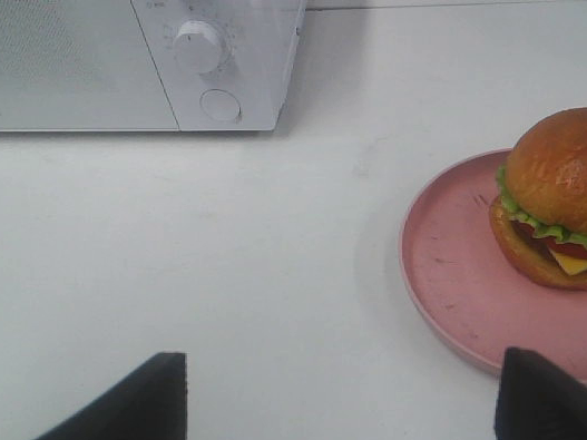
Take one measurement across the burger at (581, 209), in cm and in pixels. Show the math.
Actual span ~ 12.1 cm
Opposite edges: (581, 108), (581, 289)
Span in pixels = 289 - 108 = 181 px
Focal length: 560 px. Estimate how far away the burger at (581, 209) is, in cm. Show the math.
Distance from the camera = focal length * actual span / span in pixels = 560 * 12.1 / 181 = 37.4 cm
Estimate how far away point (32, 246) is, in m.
0.463
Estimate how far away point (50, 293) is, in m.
0.430
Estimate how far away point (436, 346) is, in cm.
37.6
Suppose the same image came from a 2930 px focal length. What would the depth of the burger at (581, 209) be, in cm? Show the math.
Distance from the camera = focal length * actual span / span in pixels = 2930 * 12.1 / 181 = 195.9 cm
